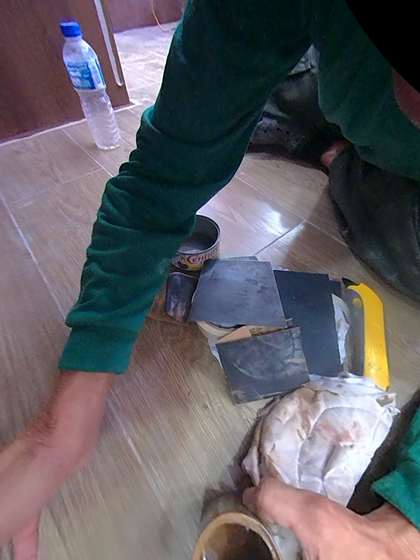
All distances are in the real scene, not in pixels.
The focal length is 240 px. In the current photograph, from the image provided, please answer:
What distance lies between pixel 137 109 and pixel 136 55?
0.688 m

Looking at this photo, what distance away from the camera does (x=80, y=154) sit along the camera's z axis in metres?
0.555

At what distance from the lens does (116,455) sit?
9.14 inches

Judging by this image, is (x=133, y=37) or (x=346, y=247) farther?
(x=133, y=37)

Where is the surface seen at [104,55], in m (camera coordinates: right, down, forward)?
(-0.305, -0.649, 0.685)

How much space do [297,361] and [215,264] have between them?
16.0 cm

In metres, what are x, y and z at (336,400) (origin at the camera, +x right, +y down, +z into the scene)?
(0.120, 0.114, 0.225)

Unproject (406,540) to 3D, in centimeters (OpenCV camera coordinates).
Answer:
(13.0, 17.2, 15.7)

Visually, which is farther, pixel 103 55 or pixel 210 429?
pixel 103 55

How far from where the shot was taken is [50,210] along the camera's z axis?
442 mm

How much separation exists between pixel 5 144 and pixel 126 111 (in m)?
0.325

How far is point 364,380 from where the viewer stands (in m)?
0.225

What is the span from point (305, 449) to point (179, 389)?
0.440 feet

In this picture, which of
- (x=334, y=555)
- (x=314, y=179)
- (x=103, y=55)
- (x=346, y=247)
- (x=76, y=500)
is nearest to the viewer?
(x=334, y=555)

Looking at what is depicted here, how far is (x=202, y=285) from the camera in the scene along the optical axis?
1.033 ft

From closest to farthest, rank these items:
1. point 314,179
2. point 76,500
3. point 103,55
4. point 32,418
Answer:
1. point 76,500
2. point 32,418
3. point 314,179
4. point 103,55

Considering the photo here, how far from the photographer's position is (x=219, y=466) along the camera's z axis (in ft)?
0.752

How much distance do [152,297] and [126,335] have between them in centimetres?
4.9

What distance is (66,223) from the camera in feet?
1.400

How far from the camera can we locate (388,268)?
12.86 inches

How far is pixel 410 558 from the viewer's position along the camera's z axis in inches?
6.01

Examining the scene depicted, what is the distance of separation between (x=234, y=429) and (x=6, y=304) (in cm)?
33.8

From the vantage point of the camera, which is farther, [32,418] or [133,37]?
[133,37]
